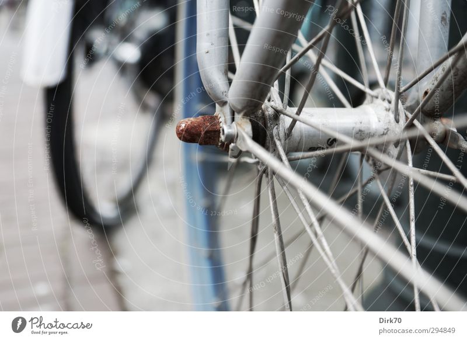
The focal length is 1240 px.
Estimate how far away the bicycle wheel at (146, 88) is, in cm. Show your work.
Edge pixels: (111, 0), (104, 231)
True size ≈ 17.7 cm
Size in the image = √((111 − 104)² + (231 − 0)²) = 231 px
Distance from the camera = focal length × true size ÷ size in the image = 1240 × 17.7 ÷ 231 = 95.0 cm
